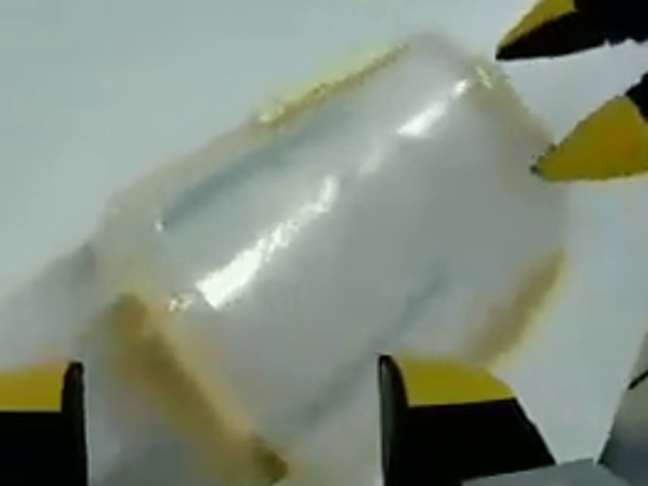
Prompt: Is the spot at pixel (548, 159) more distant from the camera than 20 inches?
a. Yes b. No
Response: b.

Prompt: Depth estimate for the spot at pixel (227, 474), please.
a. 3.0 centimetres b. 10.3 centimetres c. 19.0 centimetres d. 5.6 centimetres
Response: c.

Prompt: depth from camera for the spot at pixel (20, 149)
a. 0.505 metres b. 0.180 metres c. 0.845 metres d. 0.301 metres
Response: b.

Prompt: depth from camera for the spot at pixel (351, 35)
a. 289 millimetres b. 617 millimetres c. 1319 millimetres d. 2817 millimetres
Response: a.

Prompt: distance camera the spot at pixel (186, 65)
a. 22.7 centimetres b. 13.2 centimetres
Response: a.

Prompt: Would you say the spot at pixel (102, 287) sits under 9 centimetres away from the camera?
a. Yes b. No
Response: b.

